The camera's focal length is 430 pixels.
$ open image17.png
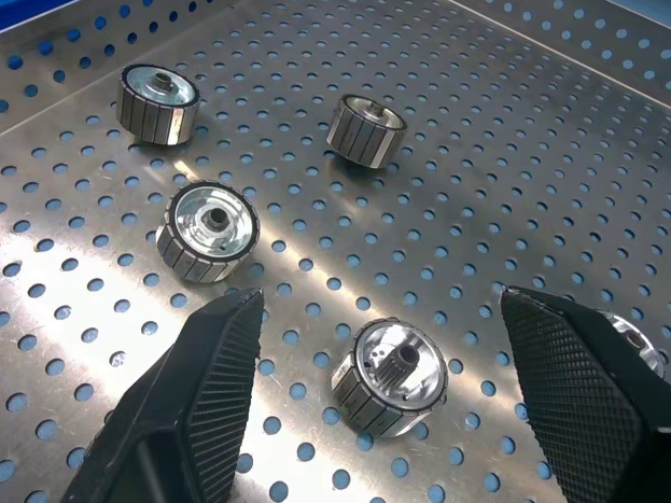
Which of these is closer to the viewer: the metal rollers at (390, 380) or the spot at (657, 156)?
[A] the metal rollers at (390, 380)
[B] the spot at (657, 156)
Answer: [A] the metal rollers at (390, 380)
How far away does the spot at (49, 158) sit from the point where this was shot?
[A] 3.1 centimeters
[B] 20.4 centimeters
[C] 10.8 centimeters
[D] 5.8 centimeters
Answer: [B] 20.4 centimeters
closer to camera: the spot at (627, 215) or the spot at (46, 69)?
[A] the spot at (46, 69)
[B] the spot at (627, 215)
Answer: [A] the spot at (46, 69)
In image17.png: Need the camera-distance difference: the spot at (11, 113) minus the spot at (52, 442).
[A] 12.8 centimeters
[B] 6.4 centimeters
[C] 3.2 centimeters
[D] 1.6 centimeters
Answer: [B] 6.4 centimeters
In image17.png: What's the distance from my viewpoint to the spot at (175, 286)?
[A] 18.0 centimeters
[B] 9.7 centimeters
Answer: [A] 18.0 centimeters
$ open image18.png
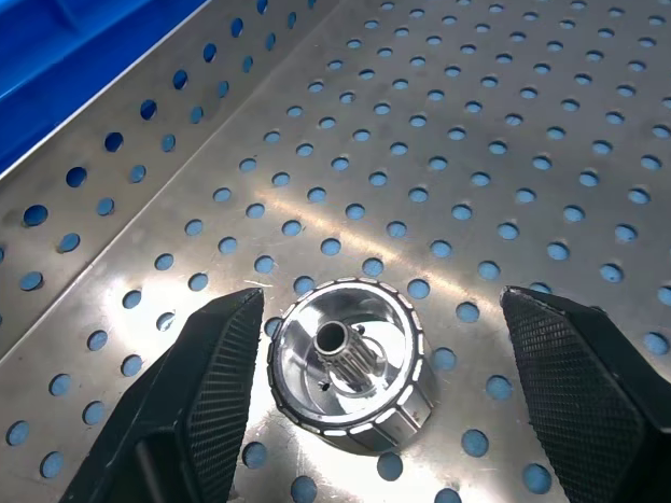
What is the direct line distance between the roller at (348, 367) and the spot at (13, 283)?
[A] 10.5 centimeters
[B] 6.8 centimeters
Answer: [A] 10.5 centimeters
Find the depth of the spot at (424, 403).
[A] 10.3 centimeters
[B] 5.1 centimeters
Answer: [A] 10.3 centimeters
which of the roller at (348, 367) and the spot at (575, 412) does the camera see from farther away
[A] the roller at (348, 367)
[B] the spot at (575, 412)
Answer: [A] the roller at (348, 367)
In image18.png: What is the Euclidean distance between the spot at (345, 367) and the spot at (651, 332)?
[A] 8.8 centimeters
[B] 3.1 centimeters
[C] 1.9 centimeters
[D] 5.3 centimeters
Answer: [A] 8.8 centimeters
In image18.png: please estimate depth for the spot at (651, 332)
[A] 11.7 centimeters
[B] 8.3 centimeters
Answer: [A] 11.7 centimeters
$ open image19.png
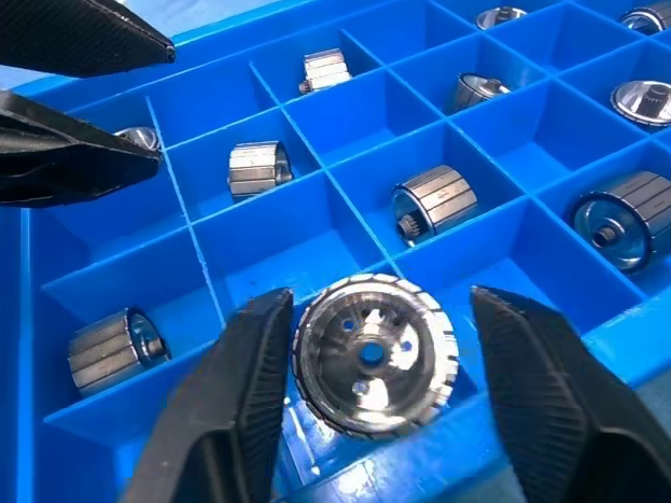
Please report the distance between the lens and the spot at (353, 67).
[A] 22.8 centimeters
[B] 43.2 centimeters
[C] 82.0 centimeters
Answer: [A] 22.8 centimeters
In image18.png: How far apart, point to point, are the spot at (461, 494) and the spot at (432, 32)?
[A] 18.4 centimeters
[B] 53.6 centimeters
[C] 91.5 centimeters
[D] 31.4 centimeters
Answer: [A] 18.4 centimeters
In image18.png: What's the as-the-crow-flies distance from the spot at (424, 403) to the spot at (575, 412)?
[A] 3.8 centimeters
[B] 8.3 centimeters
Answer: [A] 3.8 centimeters
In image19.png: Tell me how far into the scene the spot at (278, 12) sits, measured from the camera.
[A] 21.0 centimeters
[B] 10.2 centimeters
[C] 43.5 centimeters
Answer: [A] 21.0 centimeters
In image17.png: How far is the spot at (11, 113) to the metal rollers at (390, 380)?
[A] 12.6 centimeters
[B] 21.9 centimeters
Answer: [B] 21.9 centimeters
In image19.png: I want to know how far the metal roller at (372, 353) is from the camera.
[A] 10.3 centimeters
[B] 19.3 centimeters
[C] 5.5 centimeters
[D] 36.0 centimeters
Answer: [A] 10.3 centimeters
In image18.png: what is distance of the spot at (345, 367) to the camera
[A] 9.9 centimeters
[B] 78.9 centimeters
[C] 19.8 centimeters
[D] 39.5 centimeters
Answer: [A] 9.9 centimeters
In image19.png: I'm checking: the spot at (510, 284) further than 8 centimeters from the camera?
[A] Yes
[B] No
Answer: [A] Yes
